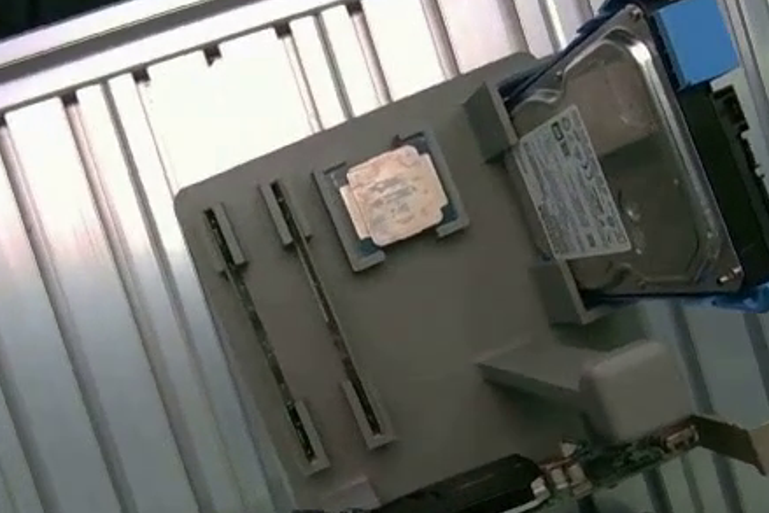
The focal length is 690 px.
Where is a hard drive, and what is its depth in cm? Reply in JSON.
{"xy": [643, 189], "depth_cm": 24.8}
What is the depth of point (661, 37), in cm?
21.7
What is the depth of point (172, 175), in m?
0.370
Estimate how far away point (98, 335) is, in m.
0.369
